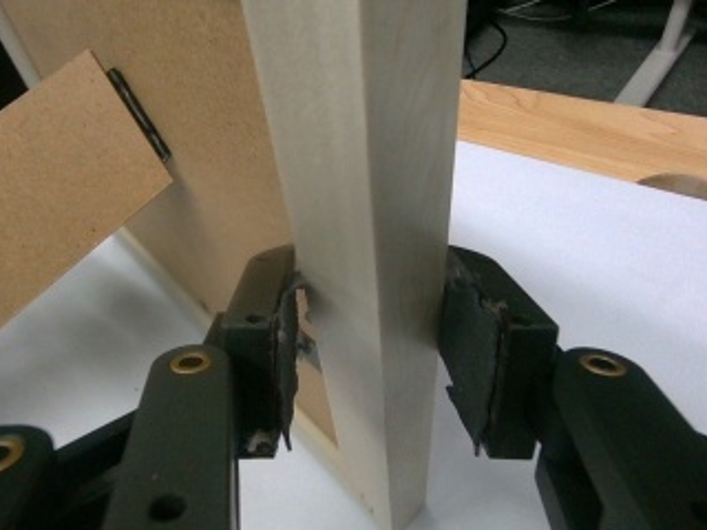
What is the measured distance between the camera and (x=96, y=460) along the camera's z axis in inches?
2.47

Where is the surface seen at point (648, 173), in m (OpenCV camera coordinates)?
(0.174, -0.054, 0.295)

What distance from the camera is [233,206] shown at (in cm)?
14.7

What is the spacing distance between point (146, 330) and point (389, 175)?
223 millimetres

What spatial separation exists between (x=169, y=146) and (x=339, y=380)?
0.341 feet

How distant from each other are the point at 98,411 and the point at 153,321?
54 millimetres

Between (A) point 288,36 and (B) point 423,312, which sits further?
(B) point 423,312

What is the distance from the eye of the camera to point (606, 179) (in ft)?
0.89

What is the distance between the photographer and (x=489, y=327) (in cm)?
8.0

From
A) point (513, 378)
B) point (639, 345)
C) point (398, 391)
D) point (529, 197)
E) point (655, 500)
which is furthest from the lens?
point (529, 197)

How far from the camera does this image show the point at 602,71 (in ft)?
4.45

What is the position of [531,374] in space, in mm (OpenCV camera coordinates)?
(28, 17, 77)

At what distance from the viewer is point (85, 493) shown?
0.195ft

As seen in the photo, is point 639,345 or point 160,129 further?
point 639,345

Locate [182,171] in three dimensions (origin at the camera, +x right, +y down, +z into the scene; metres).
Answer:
(-0.061, -0.033, 0.167)

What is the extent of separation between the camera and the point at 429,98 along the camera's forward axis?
0.222 feet

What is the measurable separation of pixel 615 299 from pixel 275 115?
0.655 feet

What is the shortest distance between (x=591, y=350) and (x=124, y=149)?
154mm

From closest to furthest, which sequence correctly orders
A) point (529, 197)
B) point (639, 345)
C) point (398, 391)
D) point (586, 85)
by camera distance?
point (398, 391)
point (639, 345)
point (529, 197)
point (586, 85)

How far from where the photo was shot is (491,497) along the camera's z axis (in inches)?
6.90

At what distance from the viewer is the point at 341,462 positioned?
18.9 centimetres

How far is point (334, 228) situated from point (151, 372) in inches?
1.40

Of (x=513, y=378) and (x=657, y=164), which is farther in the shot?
(x=657, y=164)
